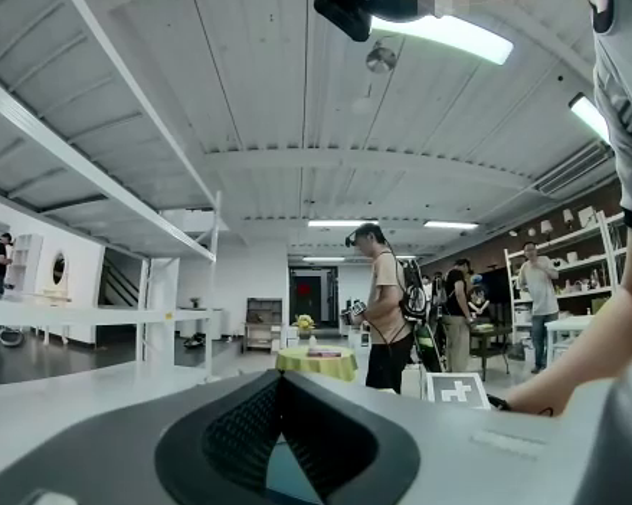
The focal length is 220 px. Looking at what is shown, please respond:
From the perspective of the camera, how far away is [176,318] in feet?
2.992

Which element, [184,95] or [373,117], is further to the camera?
[373,117]

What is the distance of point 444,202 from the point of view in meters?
3.843

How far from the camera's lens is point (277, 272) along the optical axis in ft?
16.399

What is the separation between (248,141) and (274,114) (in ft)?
1.583

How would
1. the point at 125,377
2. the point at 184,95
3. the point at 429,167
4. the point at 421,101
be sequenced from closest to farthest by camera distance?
1. the point at 125,377
2. the point at 184,95
3. the point at 421,101
4. the point at 429,167

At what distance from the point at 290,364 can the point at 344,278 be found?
3.952 meters

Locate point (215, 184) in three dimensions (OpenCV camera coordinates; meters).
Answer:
(-1.355, -0.960, 2.726)

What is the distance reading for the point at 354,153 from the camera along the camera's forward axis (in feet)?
8.281

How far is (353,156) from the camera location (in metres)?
2.516

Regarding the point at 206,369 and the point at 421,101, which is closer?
the point at 206,369

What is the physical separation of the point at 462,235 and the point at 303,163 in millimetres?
4370

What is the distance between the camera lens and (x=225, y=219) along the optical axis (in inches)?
137.35

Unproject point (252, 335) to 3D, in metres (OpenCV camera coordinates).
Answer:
(-1.406, 1.911, 4.563)

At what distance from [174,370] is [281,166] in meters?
2.307

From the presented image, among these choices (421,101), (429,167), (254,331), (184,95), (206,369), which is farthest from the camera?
(254,331)

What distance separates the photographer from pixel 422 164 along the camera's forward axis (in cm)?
263.7

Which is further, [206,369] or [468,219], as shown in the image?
[468,219]

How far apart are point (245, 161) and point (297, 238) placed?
271.8cm

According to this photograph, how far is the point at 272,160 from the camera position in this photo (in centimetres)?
241.5

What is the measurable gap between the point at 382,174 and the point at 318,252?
2.510m

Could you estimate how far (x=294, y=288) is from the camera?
18.837 ft

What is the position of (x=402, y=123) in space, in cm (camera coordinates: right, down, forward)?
(95.6, -138.1, 215.4)
